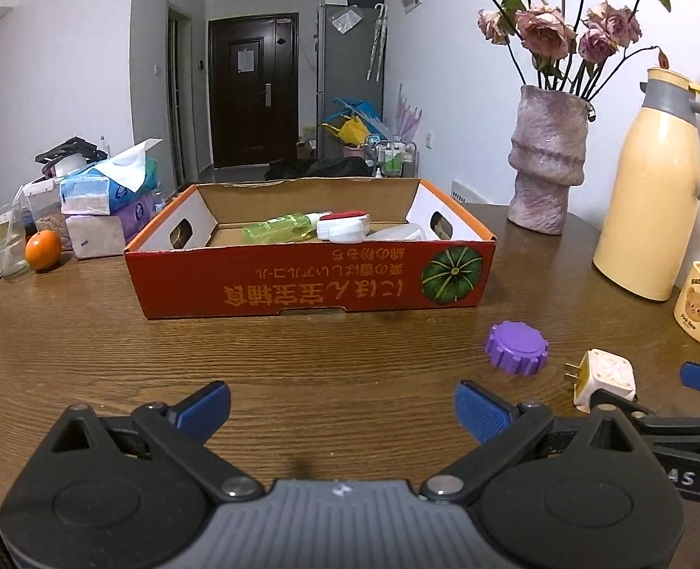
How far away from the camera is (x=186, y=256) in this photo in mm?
260

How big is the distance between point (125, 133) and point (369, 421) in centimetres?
280.7

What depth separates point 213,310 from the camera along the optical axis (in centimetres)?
29.2

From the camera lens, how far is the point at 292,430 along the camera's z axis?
20.1cm

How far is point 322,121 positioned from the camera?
107.82 inches

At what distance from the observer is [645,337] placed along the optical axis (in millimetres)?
282

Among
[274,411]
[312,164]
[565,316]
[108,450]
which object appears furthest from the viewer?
[312,164]

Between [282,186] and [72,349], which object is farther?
[282,186]

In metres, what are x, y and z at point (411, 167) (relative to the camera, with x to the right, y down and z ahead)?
(0.360, -0.684, 1.965)

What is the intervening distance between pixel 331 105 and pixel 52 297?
278.9cm

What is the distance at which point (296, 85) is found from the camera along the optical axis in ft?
13.070

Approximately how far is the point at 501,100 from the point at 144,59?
2.690 metres

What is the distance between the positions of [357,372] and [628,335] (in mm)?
295

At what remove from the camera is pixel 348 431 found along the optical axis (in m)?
0.203

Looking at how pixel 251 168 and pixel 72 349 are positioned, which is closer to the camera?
pixel 72 349

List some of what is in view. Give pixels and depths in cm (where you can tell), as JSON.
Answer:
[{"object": "red cardboard box", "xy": [308, 284], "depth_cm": 28.8}, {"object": "purple ridged cap", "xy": [517, 347], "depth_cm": 24.8}, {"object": "white plug adapter", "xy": [603, 378], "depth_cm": 19.2}, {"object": "orange", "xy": [43, 250], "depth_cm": 36.1}, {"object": "green bottle", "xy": [279, 227], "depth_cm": 41.5}, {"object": "glass", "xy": [3, 242]}]

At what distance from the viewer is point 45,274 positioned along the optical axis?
367 millimetres

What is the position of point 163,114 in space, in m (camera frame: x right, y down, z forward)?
(-1.717, -1.591, 2.653)
